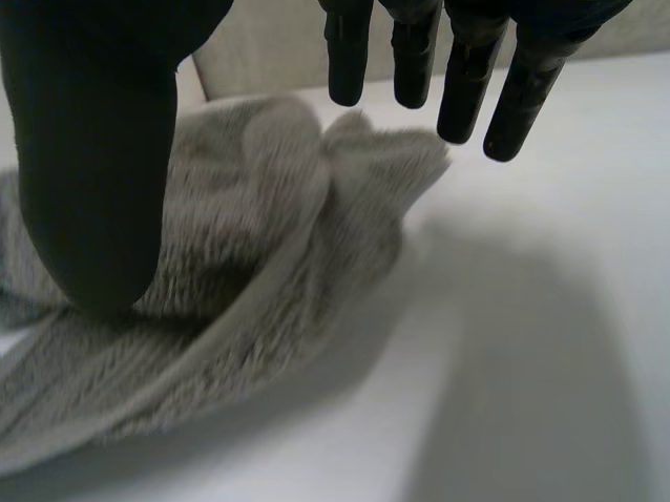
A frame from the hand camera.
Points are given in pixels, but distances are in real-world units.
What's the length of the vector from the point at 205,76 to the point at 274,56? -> about 18.7 cm
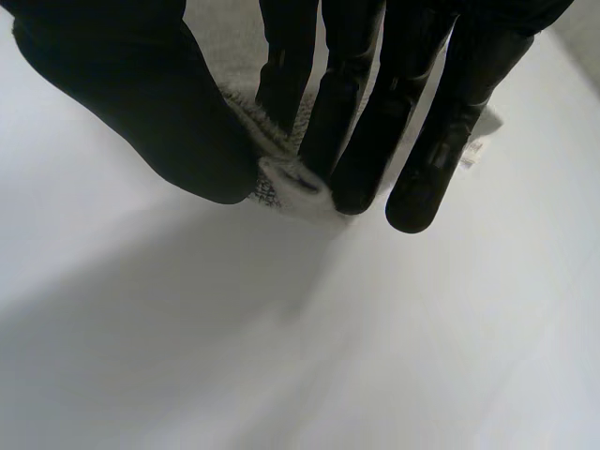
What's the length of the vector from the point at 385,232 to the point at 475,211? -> about 11.3 cm
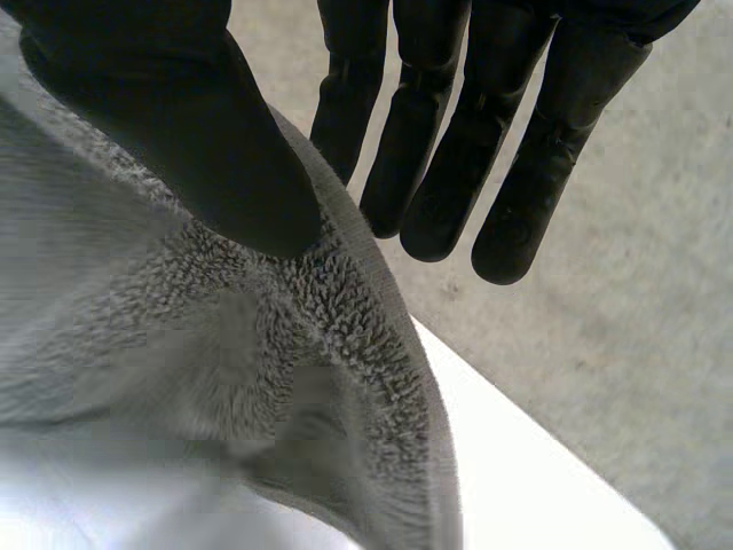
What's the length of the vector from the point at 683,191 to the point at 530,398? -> about 33.9 cm
